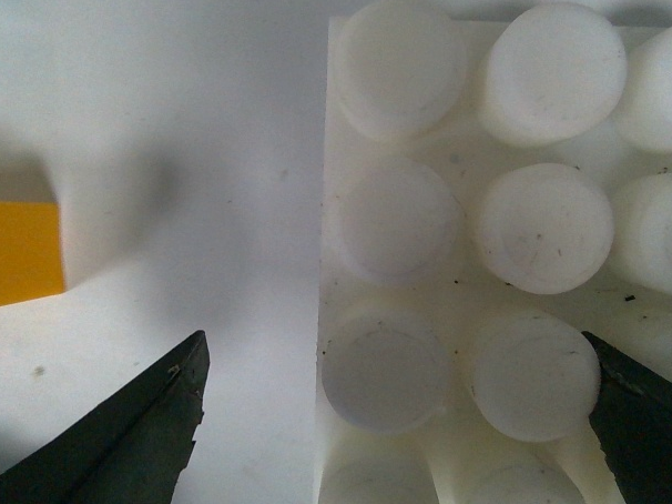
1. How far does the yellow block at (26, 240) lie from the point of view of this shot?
13.2 cm
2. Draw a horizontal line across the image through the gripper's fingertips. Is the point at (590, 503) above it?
No
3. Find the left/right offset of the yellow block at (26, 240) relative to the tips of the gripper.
Left 10.5 cm
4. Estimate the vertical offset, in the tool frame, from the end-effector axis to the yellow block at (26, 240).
Up 0.4 cm
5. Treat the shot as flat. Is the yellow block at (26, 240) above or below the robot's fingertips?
Above
